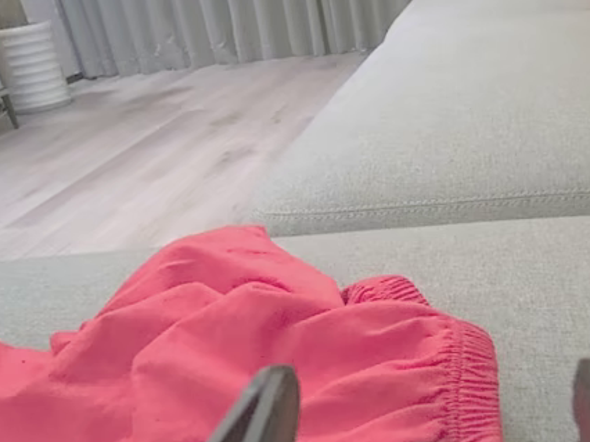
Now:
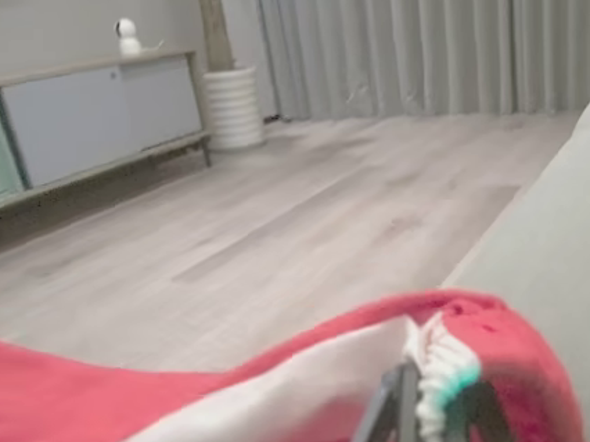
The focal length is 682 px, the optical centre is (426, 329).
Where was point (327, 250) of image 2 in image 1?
[163, 184]
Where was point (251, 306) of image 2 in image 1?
[97, 238]
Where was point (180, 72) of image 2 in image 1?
out of view
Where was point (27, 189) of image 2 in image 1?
out of view
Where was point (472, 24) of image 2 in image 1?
out of view
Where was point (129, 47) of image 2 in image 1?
out of view
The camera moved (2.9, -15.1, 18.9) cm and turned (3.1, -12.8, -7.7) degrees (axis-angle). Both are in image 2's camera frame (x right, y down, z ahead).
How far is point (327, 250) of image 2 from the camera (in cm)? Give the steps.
Same point in image 1: (163, 184)
Lens distortion: small
Without the rotation = (163, 184) rotated by (-3.1, 12.8, 7.7) degrees = (346, 207)
Shift in y = 207 − 250 = -43 px
Pixels from centre = 207 − 329 = -122 px
Depth = (focal length × move down − pixels from centre × move ahead) ÷ shift = (682 × (-15.1) − (-122) × 18.9) ÷ (-43) = (-10298.2 − (-2305.8)) ÷ (-43) = -7992.4 ÷ (-43) = 185.9 cm
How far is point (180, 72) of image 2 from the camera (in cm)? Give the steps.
Same point in image 1: out of view, so can't triangulate
Depth ≈ 279.3 cm
